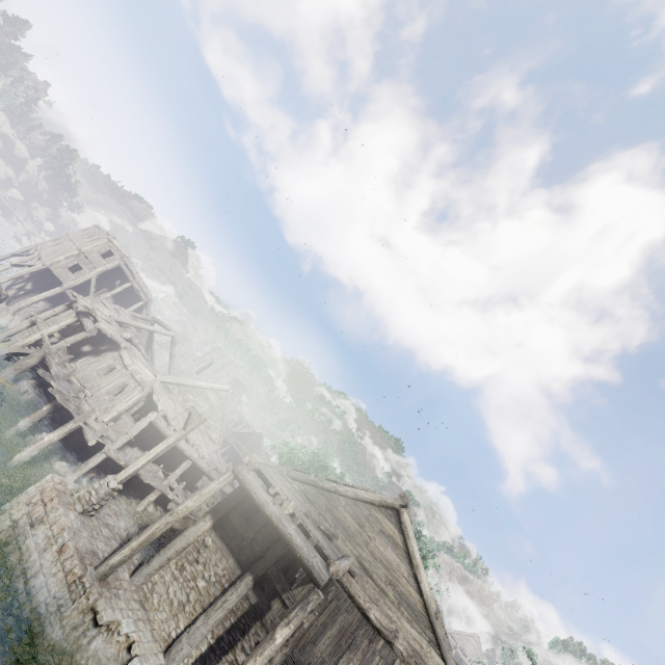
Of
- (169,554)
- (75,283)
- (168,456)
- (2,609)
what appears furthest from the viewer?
(75,283)

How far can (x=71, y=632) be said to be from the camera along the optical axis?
8711mm

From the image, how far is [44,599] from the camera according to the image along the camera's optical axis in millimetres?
8875

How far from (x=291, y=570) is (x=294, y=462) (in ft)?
67.9

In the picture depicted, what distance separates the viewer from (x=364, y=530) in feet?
39.6

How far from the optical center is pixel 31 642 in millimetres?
8234

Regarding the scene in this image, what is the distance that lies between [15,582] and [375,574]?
10.5 meters

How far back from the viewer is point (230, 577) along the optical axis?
445 inches

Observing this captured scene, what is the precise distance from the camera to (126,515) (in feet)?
55.4

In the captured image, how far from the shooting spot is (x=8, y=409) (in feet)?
51.2

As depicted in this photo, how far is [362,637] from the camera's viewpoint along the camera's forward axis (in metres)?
10.2

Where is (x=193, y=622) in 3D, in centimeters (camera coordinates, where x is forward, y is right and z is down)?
(1044, -435, 912)

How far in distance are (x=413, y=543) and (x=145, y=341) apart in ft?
97.0

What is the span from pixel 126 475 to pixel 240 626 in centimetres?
630

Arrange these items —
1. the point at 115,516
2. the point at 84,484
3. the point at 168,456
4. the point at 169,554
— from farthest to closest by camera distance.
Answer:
1. the point at 168,456
2. the point at 84,484
3. the point at 115,516
4. the point at 169,554

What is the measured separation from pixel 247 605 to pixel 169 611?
2543 millimetres

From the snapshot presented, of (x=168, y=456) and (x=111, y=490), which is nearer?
(x=111, y=490)

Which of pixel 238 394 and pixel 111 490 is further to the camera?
pixel 238 394

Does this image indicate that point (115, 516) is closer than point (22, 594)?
No

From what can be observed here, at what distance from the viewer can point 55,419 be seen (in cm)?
1705

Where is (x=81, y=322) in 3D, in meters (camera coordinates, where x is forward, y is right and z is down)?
(20.05, -15.13, -0.60)

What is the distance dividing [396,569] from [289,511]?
4290 millimetres

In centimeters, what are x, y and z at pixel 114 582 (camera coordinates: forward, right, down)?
(1027, -673, 772)
